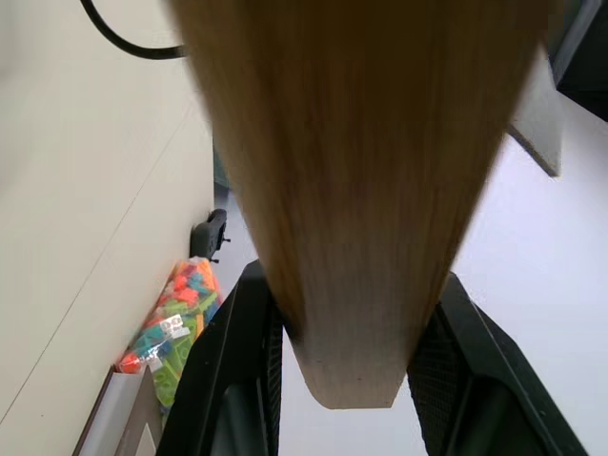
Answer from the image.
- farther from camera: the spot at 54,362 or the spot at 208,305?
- The spot at 208,305.
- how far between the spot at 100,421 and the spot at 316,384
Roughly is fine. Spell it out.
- Thirty-seven centimetres.
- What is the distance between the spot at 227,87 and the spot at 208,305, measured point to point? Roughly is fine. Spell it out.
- Fifty-five centimetres.
